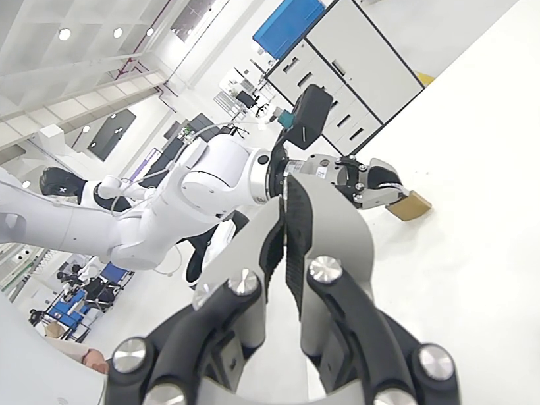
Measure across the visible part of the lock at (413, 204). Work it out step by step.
True span ~ 3.8 cm
Opposite edges: (396, 216), (424, 198)
Span in pixels = sqrt((424 - 396)**2 + (216 - 198)**2) = 33 px
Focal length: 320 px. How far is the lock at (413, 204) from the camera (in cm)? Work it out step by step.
Depth = focal length * true span / span in pixels = 320 * 3.8 / 33 = 36.8 cm
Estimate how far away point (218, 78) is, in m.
5.649
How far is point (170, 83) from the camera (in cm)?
568.1
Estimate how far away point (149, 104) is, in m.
5.519
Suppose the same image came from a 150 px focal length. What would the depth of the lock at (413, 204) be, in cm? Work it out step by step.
Depth = focal length * true span / span in pixels = 150 * 3.8 / 33 = 17.3 cm
